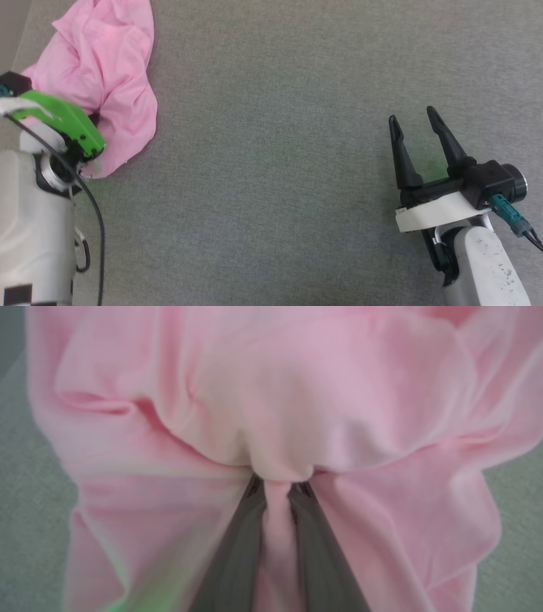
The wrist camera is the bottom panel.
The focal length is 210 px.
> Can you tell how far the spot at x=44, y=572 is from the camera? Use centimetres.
9.1
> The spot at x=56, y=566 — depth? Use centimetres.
9.0
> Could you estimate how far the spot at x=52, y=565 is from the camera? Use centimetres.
9.1
